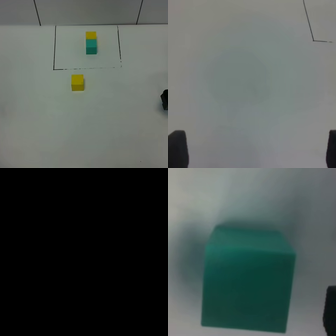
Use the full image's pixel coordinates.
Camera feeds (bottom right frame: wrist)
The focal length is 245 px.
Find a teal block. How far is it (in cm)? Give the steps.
Location: (248, 279)
Edge pixels: (204, 273), (292, 280)
Span in the image = √((292 - 204)² + (280 - 273)²) = 88 px
True span ≈ 3.9 cm
Depth = focal length · true span / span in the image = 245 · 3.9 / 88 = 10.9 cm
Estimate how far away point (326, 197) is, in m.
0.138
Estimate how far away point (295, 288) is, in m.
0.149
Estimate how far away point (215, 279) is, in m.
0.108
